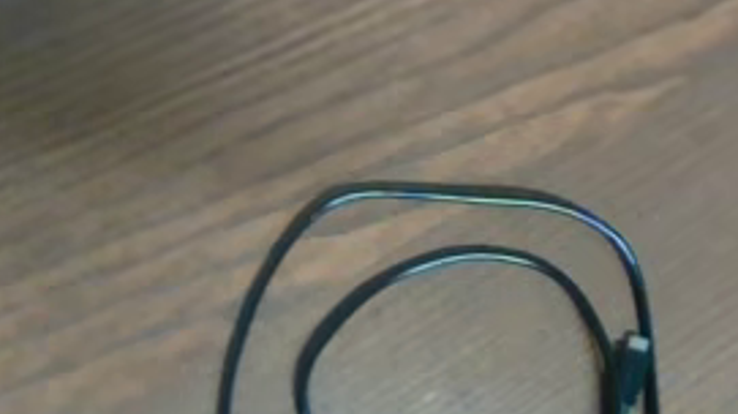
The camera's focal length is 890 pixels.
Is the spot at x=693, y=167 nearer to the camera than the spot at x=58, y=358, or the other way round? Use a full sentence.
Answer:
Measured from the camera, the closer of the spot at x=58, y=358 and the spot at x=693, y=167 is the spot at x=58, y=358.
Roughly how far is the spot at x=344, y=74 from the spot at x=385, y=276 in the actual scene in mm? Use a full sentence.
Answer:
The spot at x=385, y=276 lies at a distance from the spot at x=344, y=74 of about 79 millimeters.
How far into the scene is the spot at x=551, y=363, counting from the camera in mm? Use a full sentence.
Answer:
Seen from the camera, the spot at x=551, y=363 lies at a depth of 327 millimeters.
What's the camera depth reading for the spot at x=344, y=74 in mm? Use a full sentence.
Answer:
By my estimate, the spot at x=344, y=74 is 340 millimeters from the camera.
